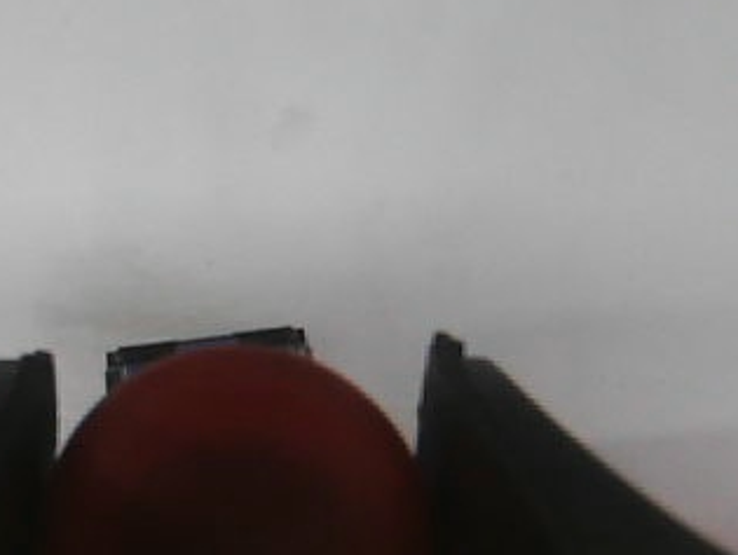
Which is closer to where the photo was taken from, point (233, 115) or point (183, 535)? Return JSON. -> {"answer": "point (183, 535)"}
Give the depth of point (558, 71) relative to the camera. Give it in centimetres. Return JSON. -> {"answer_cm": 26.1}
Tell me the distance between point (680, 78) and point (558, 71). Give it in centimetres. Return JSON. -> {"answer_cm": 2.8}
